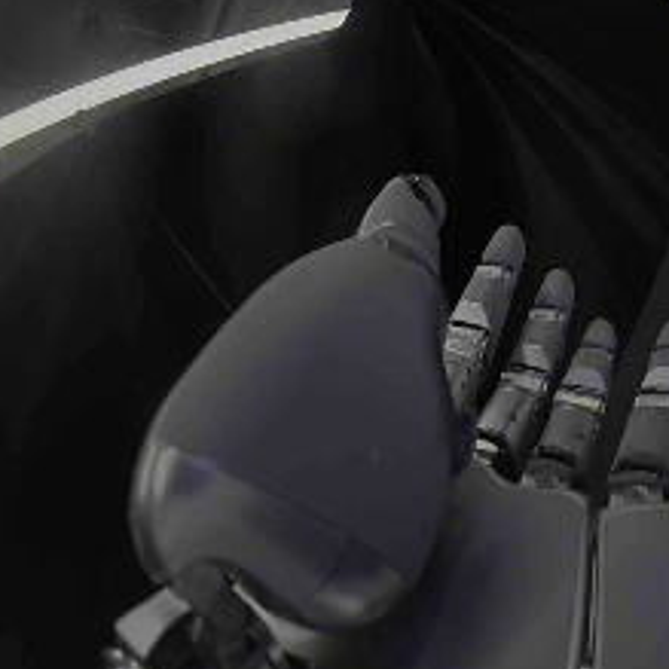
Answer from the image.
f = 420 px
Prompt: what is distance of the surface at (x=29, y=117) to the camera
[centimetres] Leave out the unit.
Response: 122.6

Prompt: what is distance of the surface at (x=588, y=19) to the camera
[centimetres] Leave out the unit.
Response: 95.4

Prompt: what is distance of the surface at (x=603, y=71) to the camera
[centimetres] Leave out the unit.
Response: 96.5

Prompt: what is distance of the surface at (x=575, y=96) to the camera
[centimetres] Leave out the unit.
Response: 97.8

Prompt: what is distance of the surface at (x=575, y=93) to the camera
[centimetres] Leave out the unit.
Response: 97.9

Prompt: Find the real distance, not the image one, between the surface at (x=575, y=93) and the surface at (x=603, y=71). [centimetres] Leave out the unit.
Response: 12.5

